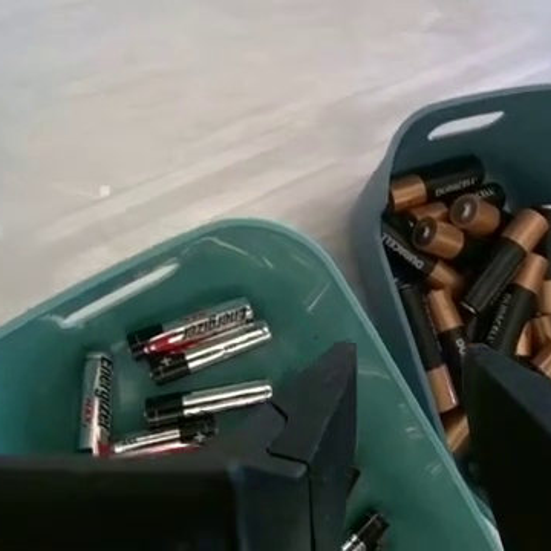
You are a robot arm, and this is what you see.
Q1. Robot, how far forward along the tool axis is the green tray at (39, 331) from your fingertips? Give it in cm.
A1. 1.2 centimeters

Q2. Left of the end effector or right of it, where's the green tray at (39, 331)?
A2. left

